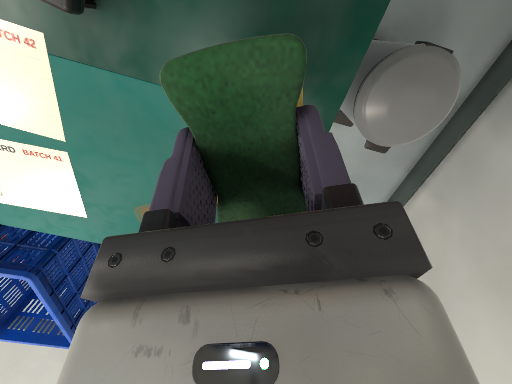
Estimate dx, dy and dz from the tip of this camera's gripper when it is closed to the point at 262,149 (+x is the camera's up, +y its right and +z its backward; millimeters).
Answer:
(-6, 6, 15)

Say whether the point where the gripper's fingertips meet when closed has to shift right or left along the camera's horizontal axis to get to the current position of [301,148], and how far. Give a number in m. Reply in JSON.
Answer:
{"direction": "right", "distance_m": 0.022}

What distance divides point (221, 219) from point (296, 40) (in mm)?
98

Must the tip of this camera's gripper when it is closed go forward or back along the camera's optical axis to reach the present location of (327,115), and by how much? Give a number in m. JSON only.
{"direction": "forward", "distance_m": 0.101}

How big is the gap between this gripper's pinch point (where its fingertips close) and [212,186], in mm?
33

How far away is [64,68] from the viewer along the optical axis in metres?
0.21

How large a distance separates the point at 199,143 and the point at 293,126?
0.04 metres

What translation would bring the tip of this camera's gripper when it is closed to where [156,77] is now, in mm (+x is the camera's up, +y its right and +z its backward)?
(81, -91, -87)

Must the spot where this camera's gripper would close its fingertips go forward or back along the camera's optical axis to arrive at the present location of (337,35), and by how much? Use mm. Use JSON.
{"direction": "forward", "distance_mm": 62}

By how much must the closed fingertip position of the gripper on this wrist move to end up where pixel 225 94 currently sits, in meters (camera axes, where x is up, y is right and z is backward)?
(0.016, -0.011, 0.029)

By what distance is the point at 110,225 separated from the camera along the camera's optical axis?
1.093 ft

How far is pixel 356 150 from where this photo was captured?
105.1 centimetres

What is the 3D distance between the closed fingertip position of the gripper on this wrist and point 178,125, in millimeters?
145

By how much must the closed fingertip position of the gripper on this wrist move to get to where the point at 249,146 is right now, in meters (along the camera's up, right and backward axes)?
(-0.004, -0.001, 0.015)

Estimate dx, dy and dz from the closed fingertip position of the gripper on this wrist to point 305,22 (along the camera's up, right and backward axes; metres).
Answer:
(0.112, 0.043, -0.058)

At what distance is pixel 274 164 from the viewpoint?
117mm

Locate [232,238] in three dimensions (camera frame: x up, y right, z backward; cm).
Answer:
(-1.4, -0.7, -6.7)

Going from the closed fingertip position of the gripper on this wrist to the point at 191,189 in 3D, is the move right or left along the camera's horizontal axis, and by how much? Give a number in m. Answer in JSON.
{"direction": "left", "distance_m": 0.026}

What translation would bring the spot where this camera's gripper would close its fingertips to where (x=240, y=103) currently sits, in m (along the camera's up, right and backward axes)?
(0.012, -0.005, 0.027)

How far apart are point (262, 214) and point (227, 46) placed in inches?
3.46
